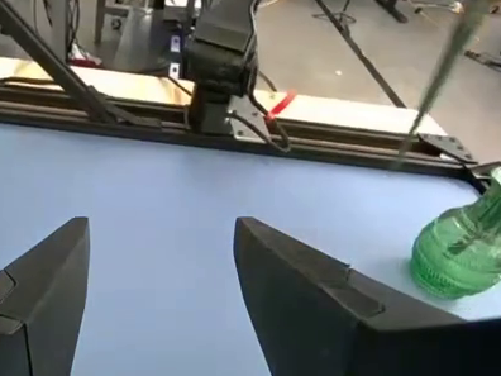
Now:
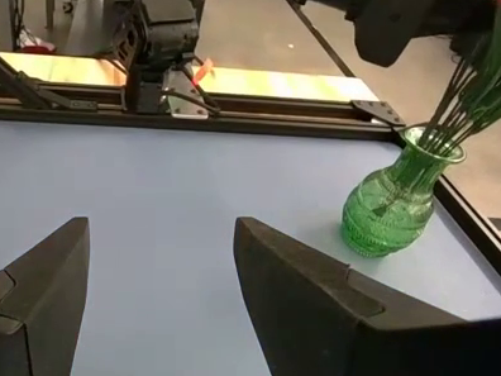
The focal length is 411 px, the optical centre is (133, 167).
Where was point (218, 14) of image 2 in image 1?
[262, 36]
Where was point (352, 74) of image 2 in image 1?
[402, 104]
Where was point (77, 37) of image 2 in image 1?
[125, 53]
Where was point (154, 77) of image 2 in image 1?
[221, 99]
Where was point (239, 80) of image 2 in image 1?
[301, 106]
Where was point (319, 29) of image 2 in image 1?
[369, 57]
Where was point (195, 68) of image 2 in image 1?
[262, 93]
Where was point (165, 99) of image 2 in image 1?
[228, 121]
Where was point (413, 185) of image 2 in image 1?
[497, 226]
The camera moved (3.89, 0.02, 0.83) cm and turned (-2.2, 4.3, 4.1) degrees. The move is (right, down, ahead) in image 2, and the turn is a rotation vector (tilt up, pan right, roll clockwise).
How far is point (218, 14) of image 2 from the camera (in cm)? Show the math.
In image 1: (262, 36)
Lens distortion: small
Without the rotation = (262, 36) rotated by (2.2, -4.3, -4.1) degrees = (220, 13)
Parallax in x = 220 - 218 = 2 px, too small to triangulate
Depth by eye ≈ 298.8 cm
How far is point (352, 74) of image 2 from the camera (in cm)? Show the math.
In image 1: (402, 104)
Lens distortion: small
Without the rotation = (402, 104) rotated by (2.2, -4.3, -4.1) degrees = (356, 74)
Parallax in x = 356 - 352 = 4 px, too small to triangulate
Depth by eye ≈ 245.5 cm
